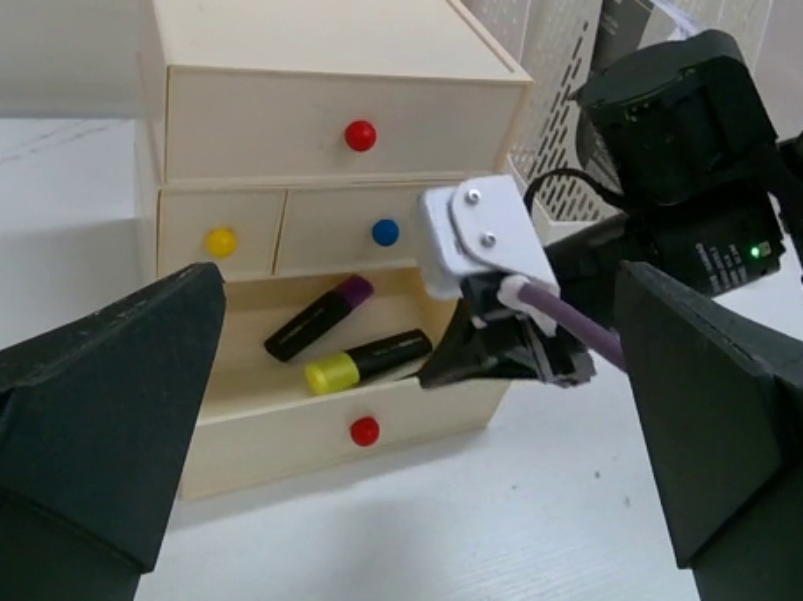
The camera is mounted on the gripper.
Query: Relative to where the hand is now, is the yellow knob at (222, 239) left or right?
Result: Left.
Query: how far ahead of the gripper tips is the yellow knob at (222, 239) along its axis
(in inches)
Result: Around 6.6 inches.
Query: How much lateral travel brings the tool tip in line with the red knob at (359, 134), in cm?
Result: Left 4.2 centimetres.
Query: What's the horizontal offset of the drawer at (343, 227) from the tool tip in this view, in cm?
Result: Left 5.9 centimetres.
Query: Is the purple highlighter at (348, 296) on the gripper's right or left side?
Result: Left.
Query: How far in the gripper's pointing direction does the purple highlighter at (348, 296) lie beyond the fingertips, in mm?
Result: Around 210 millimetres.
